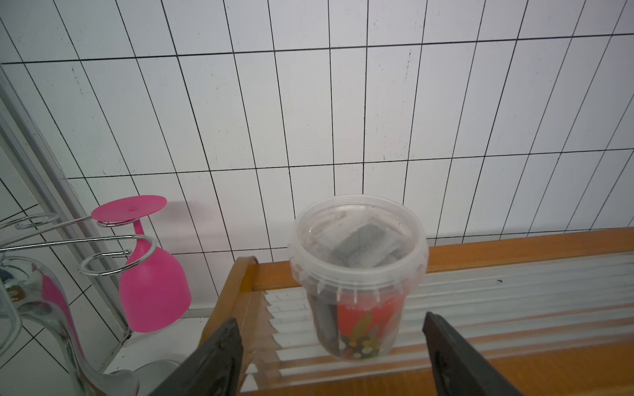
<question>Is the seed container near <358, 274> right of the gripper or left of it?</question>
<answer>right</answer>
